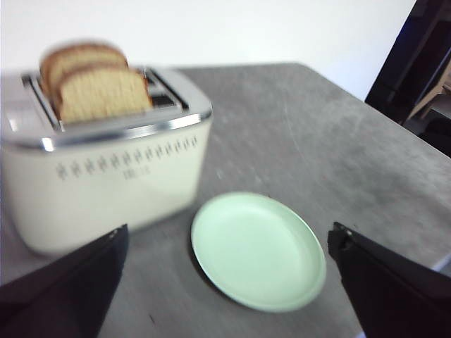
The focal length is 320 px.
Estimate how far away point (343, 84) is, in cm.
155.0
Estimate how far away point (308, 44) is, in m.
1.21
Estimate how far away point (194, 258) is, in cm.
45.6
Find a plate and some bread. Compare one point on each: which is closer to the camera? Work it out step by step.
Plate: at (256, 249), depth ≈ 48.9 cm
Bread: at (94, 91), depth ≈ 34.6 cm
Depths: 34.6 < 48.9
Closer: bread
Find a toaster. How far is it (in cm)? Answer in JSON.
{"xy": [80, 179], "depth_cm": 34.6}
